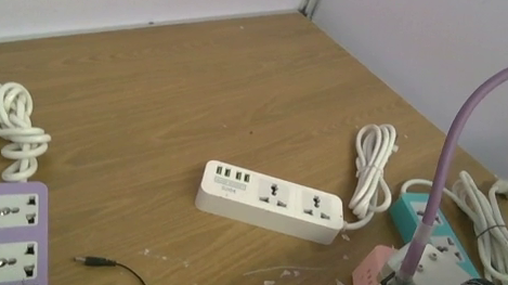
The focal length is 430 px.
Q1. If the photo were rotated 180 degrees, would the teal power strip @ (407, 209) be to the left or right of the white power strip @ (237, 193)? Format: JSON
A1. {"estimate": "left"}

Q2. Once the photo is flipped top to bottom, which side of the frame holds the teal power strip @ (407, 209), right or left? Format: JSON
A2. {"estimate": "right"}

